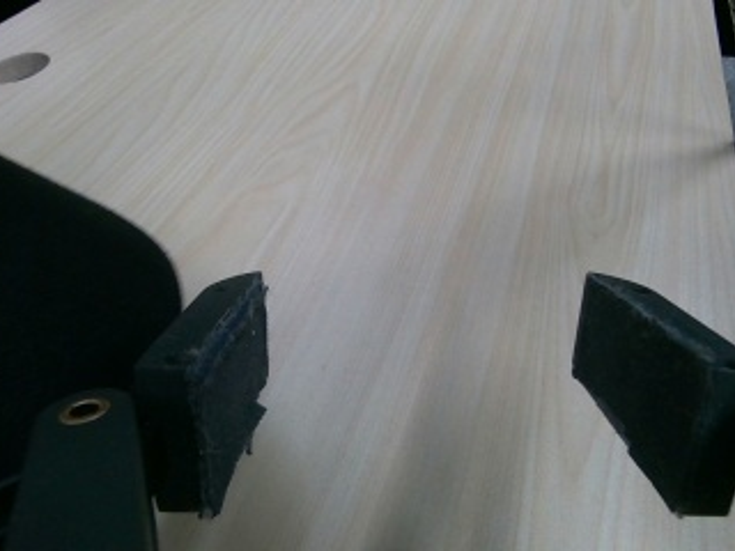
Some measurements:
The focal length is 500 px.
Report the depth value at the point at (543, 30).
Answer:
37.9 centimetres.
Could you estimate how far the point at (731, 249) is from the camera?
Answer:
23.1 centimetres.
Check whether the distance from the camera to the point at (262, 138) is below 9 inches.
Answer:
No.
